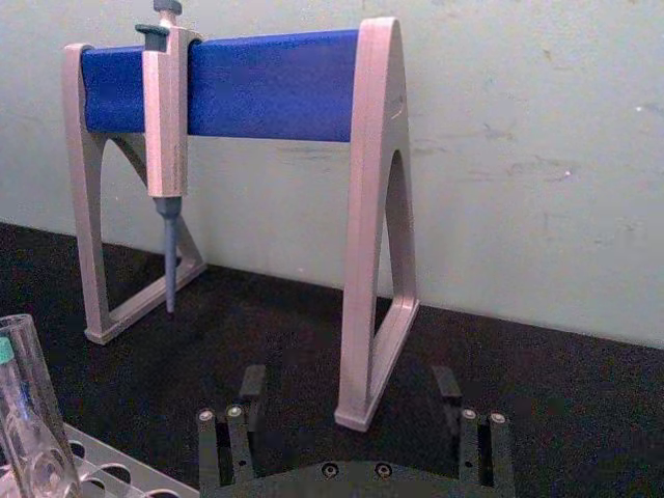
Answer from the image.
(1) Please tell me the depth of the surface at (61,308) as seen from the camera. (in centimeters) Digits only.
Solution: 47.7
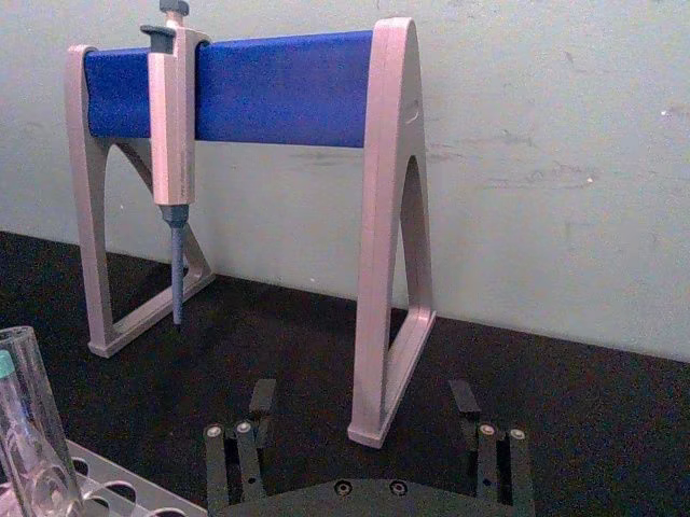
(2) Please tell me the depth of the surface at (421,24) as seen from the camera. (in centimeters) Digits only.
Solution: 33.2
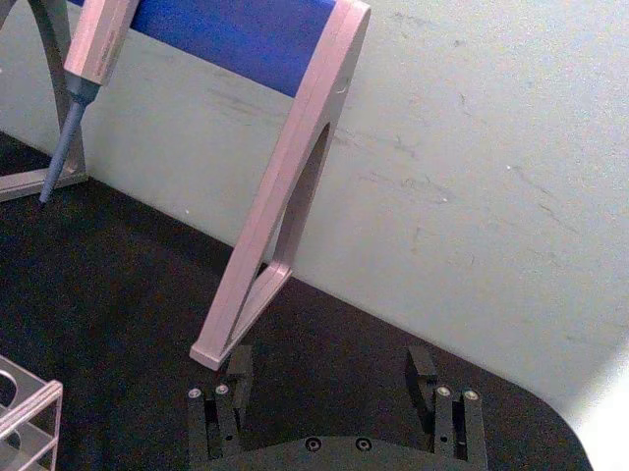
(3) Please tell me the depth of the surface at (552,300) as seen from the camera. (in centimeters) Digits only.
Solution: 39.3
